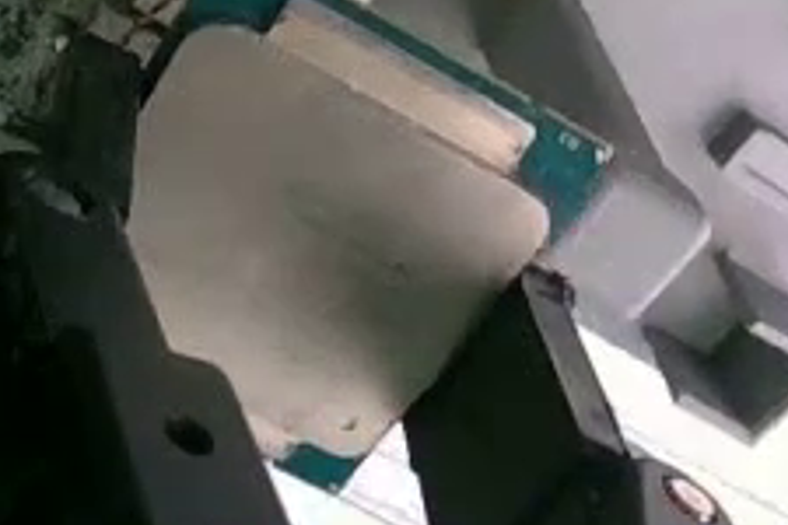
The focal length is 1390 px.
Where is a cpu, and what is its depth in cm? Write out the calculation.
Pixel: (337, 239)
Endpoints: (136, 129), (474, 321)
Apparent size = sqrt((474 - 136)^2 + (321 - 129)^2) = 389 px
True size ≈ 4.1 cm
Distance = focal length * true size / apparent size = 1390 * 4.1 / 389 = 14.7 cm
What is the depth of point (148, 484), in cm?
7.9
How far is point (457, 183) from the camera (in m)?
0.137
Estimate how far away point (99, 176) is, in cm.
11.9
